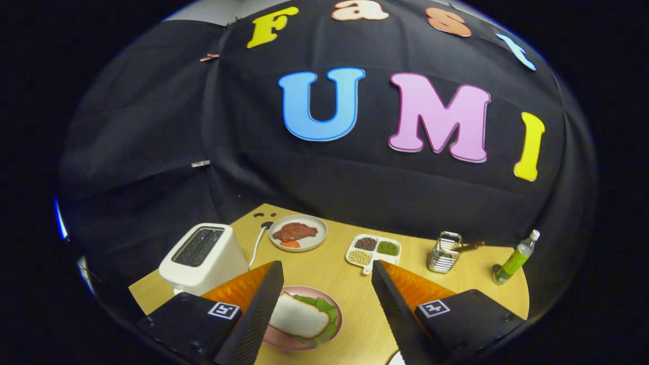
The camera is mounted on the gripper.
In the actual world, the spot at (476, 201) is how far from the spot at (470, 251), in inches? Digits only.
8.1

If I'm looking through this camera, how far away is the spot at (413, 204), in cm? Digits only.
59.8

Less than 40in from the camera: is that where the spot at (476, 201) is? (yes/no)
Yes.

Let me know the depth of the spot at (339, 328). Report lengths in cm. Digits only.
25.4

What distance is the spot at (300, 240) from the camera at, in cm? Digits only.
58.3

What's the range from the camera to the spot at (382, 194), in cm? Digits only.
63.3

